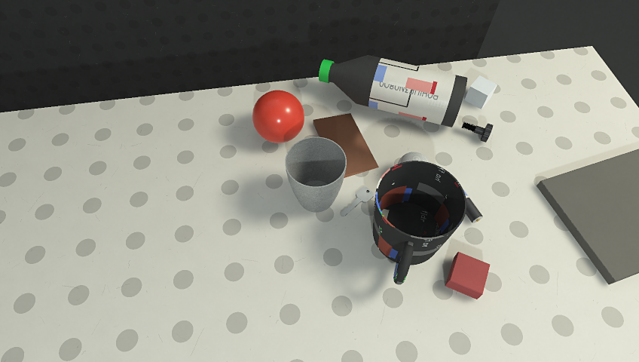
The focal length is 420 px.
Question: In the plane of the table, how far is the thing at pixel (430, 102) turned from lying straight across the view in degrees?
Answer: 19°

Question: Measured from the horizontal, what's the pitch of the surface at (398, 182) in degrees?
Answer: 86°

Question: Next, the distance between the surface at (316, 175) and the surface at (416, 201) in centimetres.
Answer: 12.3 cm

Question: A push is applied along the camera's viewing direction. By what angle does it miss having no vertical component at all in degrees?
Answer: 58°

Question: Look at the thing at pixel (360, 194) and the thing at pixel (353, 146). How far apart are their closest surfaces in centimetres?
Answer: 2.1 cm

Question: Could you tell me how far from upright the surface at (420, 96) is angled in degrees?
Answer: 37°

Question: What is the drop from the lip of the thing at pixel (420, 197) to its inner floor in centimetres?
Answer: 7.6 cm

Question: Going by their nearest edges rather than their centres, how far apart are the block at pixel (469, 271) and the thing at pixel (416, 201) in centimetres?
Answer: 1.8 cm

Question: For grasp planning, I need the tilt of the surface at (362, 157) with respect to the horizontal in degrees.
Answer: 8°

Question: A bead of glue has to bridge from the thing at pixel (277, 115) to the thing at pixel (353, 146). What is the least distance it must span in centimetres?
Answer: 2.0 cm

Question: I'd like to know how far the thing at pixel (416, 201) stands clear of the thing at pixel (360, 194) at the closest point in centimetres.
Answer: 2.0 cm

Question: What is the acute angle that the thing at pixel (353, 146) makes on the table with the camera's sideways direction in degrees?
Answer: 70°

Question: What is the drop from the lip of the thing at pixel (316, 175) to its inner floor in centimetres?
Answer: 7.2 cm

